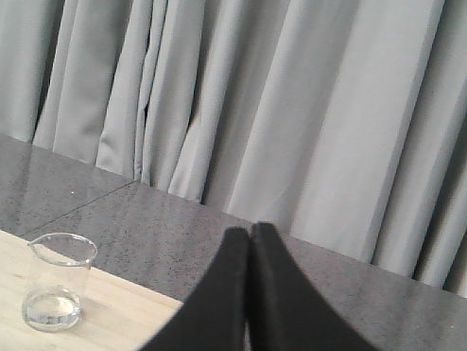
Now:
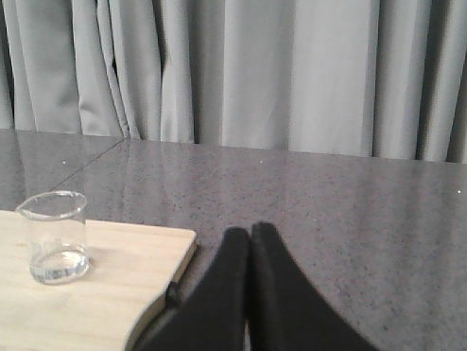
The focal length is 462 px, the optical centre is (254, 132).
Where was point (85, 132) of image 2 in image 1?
[98, 165]
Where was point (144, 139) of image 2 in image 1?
[152, 187]
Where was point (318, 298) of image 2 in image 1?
on the gripper
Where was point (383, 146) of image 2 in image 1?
[384, 257]
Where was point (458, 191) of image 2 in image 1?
[451, 326]
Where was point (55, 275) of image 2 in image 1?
[46, 321]
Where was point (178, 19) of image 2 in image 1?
[218, 84]
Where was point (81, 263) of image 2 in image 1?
[73, 314]
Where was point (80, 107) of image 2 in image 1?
[101, 139]
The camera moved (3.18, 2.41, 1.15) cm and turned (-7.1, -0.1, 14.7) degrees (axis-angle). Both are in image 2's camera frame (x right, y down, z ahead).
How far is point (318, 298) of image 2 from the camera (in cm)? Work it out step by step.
Match in image 1: it moves with the camera, so can't triangulate
Depth by eye ≈ 8.1 cm
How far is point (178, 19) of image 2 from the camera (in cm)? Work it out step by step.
Match in image 1: (218, 84)
Lens distortion: small
Corrected for the turn = (218, 84) rotated by (7.1, 0.1, -14.7) degrees = (199, 37)
Disparity in x = 199 − 178 = 21 px
Pixels from centre = 199 − 254 = -55 px
Depth = (focal length × move right − pixels from centre × move ahead) / disparity = (462 × 3.18 − (-55) × 1.15) / 21 = (1469.16 − (-63.25)) / 21 = 1532.41 / 21 = 73.0 cm
